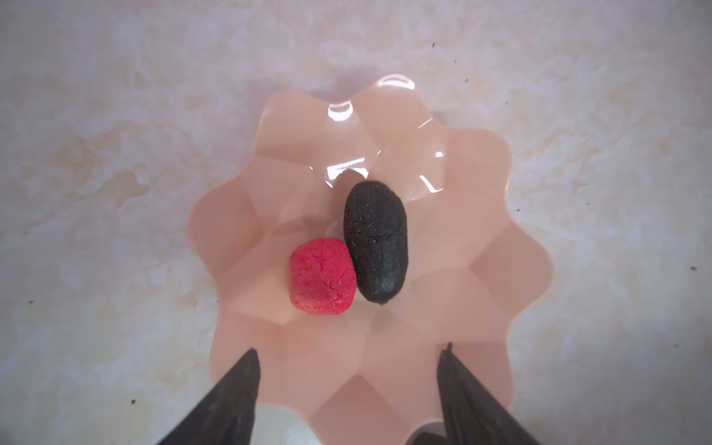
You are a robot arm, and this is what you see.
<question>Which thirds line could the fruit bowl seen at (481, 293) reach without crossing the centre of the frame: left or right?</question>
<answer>right</answer>
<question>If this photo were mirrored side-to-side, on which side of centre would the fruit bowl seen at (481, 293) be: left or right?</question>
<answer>left</answer>
